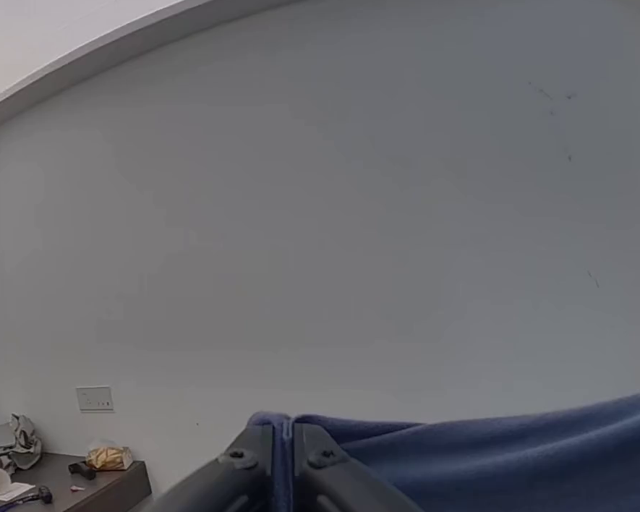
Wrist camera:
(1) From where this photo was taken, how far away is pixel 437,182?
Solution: 1.24 metres
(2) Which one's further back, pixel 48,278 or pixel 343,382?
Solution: pixel 48,278
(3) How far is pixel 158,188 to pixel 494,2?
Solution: 1.43 metres
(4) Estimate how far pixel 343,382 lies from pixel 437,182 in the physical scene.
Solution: 0.69 metres
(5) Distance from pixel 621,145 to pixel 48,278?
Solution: 2.22 metres
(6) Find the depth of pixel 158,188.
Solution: 1.38 metres
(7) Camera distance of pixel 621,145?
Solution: 1.15 metres
